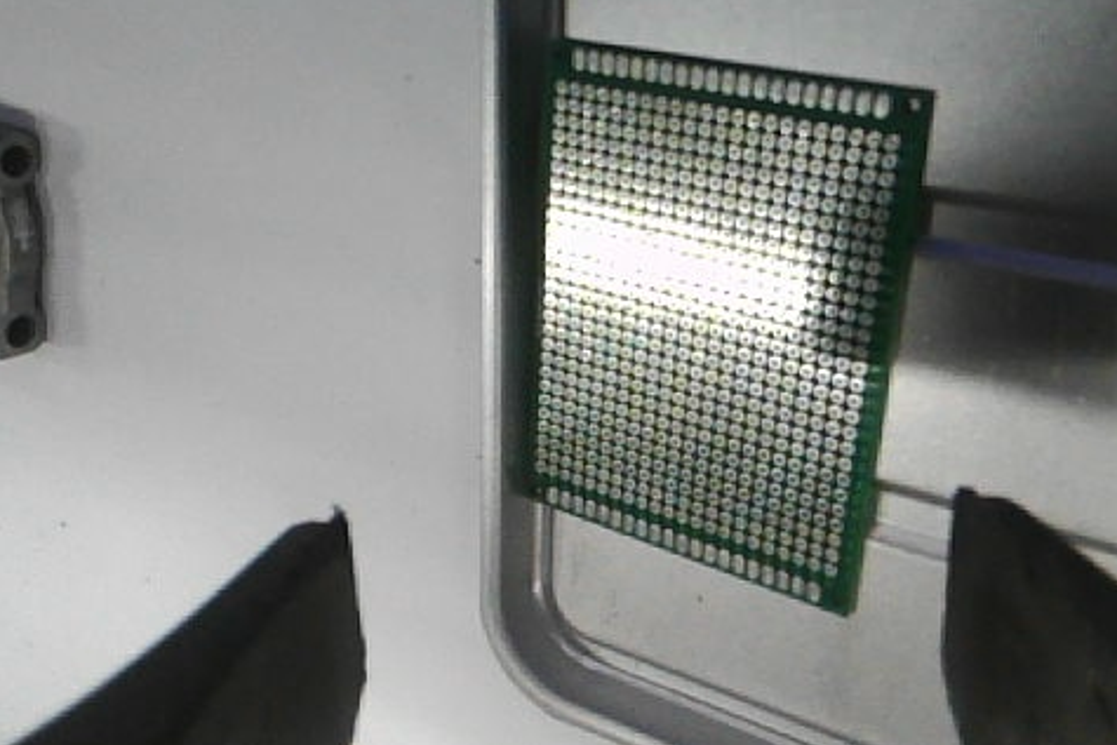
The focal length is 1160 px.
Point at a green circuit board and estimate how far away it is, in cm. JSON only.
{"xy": [737, 205], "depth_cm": 16.9}
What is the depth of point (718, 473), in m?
0.18
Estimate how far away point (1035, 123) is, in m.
0.15
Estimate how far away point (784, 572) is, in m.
0.18
